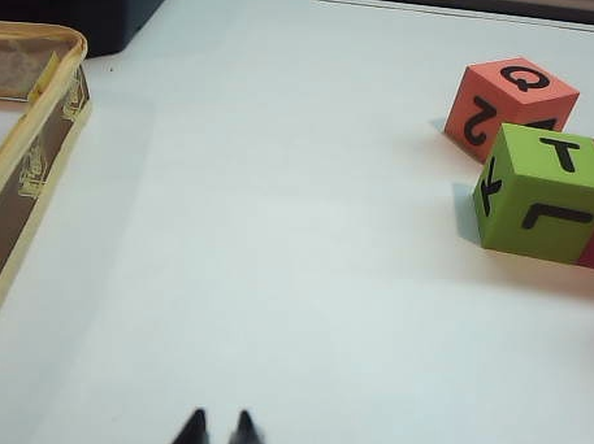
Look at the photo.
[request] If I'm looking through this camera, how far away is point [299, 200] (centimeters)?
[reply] 33.3 cm
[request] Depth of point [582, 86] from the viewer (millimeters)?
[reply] 501 mm
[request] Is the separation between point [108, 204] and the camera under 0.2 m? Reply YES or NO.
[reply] NO
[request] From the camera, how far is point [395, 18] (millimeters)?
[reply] 569 mm
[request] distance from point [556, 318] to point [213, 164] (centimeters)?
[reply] 20.1 cm
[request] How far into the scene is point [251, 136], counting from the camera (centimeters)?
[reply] 37.7 cm
